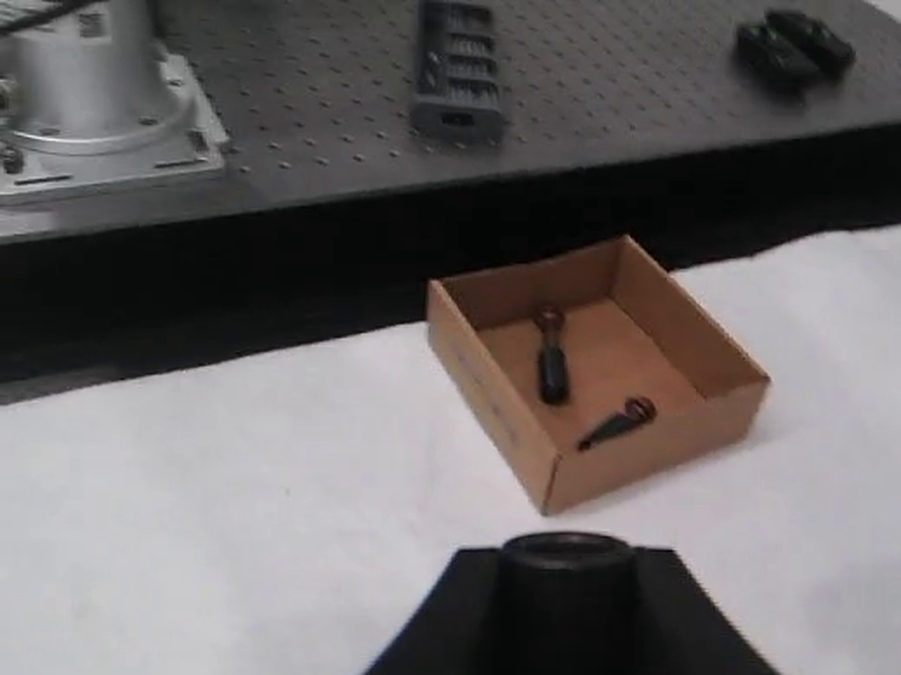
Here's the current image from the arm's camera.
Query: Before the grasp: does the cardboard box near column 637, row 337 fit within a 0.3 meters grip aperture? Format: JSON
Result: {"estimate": true}
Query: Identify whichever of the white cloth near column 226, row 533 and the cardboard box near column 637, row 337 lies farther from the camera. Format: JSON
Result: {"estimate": "cardboard box"}
